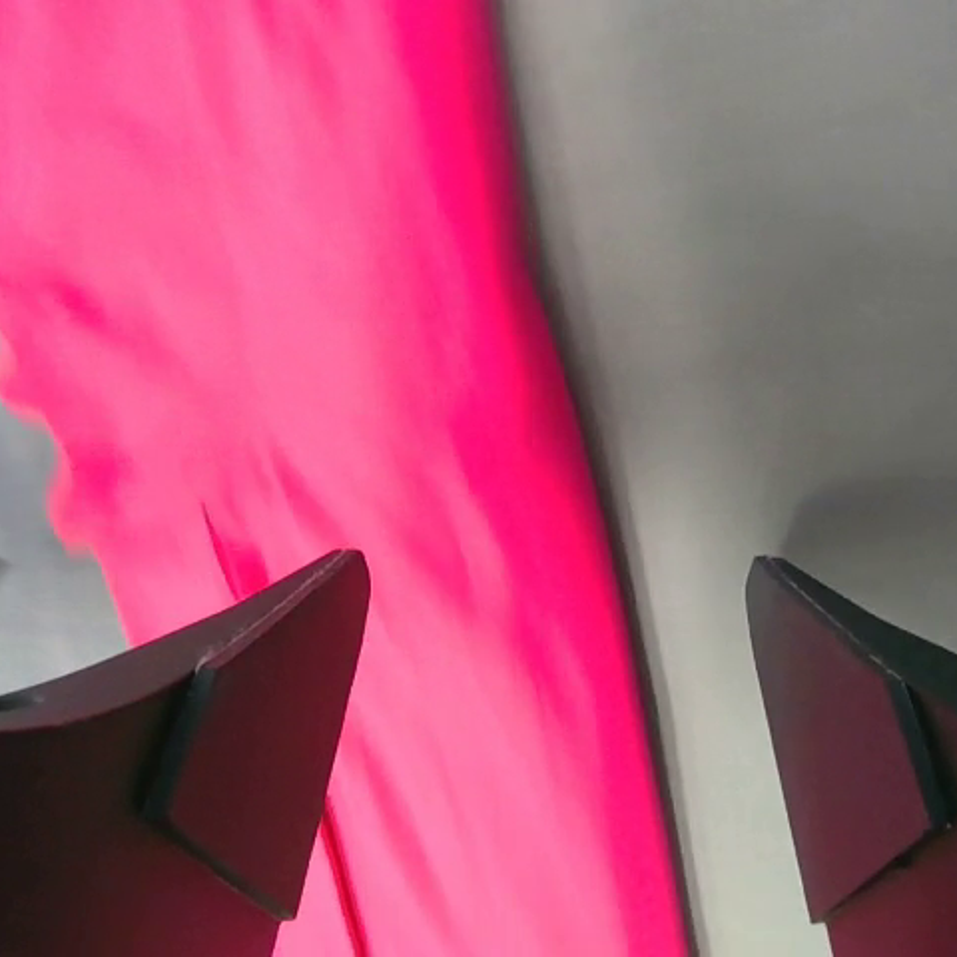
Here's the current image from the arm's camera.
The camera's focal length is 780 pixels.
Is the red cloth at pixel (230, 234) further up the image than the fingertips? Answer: Yes
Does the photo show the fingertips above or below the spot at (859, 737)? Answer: Above
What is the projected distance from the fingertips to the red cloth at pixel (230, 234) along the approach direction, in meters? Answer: 0.101 meters
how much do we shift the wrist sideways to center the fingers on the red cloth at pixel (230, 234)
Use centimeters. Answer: Left: 8.8 centimeters
